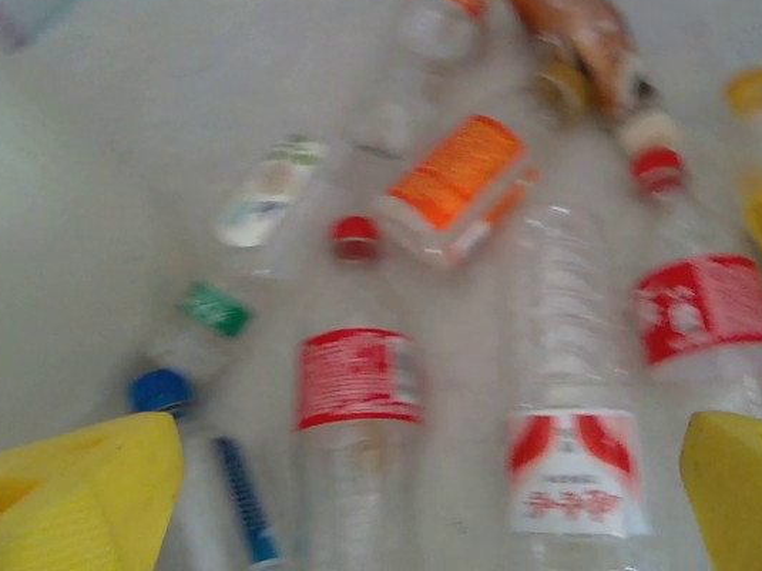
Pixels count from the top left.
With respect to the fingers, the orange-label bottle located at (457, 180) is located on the right.
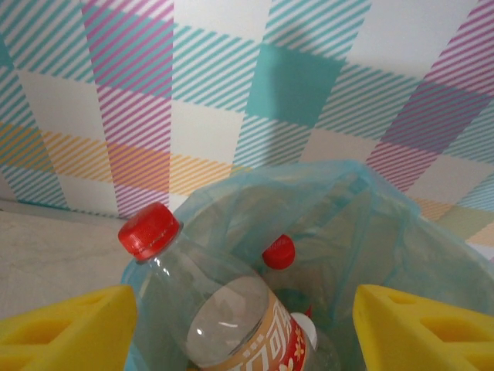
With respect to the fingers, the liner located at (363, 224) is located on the right.
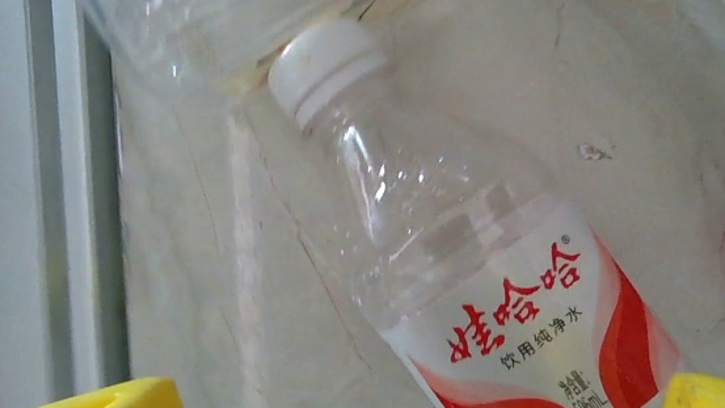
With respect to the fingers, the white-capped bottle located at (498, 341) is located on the right.
